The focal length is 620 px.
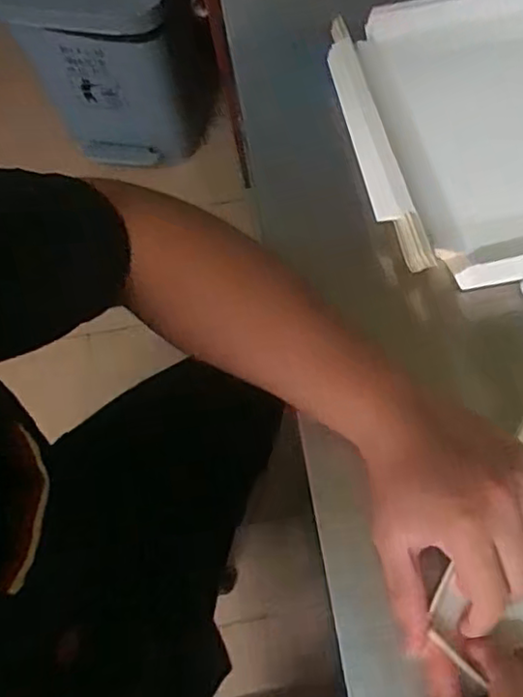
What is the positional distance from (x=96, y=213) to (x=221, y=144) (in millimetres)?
1117

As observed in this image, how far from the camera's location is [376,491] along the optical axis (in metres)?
0.39

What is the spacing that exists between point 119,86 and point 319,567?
105.6cm

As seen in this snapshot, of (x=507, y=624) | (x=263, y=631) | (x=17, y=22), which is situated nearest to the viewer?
(x=507, y=624)

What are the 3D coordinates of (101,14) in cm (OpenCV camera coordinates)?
(-31.5, -66.0, 119.3)

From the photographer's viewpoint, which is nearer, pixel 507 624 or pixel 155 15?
pixel 507 624

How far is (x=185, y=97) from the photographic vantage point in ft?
4.39

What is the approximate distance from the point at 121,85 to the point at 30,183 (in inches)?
41.70

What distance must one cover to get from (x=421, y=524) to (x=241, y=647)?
2.751 feet

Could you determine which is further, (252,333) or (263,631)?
(263,631)

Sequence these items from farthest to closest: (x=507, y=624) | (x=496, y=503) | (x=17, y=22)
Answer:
(x=17, y=22)
(x=507, y=624)
(x=496, y=503)

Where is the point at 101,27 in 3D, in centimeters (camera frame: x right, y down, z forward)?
(-31.4, -63.3, 119.3)

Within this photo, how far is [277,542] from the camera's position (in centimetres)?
114.3

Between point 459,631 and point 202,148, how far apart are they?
4.250 ft

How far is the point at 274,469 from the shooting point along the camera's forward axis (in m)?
1.26

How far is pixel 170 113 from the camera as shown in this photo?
139.6 cm

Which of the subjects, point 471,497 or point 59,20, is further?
point 59,20

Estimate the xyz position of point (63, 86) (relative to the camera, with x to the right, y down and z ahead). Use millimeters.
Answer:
(-444, -595, 1393)

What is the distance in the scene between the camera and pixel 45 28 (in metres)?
1.22

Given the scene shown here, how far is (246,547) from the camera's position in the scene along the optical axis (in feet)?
3.78

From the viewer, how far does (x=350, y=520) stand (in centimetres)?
110.8

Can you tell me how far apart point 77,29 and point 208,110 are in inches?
12.20

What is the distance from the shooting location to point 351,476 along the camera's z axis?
1.12 metres
